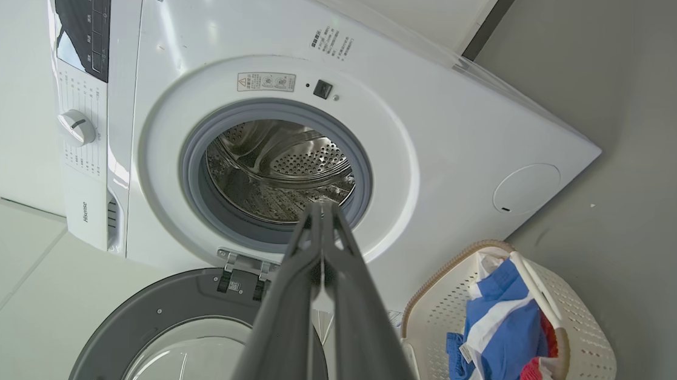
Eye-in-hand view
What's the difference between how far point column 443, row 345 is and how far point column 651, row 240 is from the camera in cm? 18.5 centimetres
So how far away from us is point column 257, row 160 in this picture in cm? 93.2 centimetres
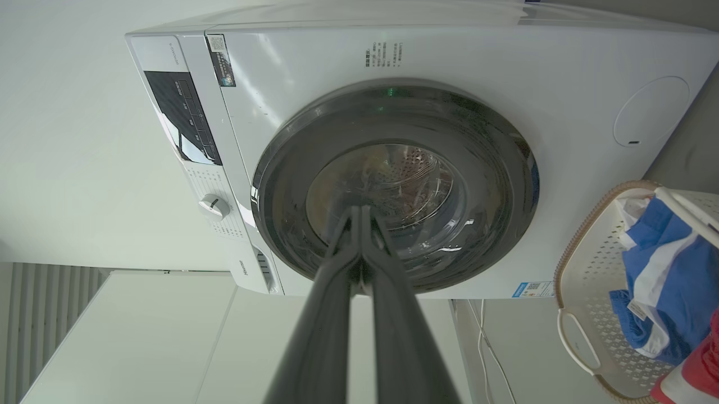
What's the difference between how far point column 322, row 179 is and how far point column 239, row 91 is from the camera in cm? 10.1 centimetres
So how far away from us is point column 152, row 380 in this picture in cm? 117.3 centimetres
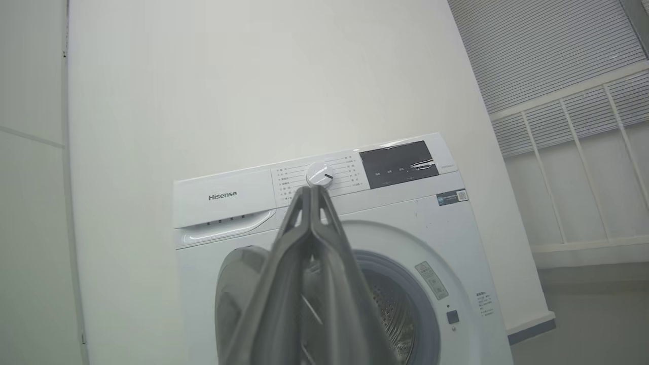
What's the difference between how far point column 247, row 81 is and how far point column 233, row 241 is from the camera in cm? 70.1 centimetres
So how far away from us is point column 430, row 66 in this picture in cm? 126.0 centimetres
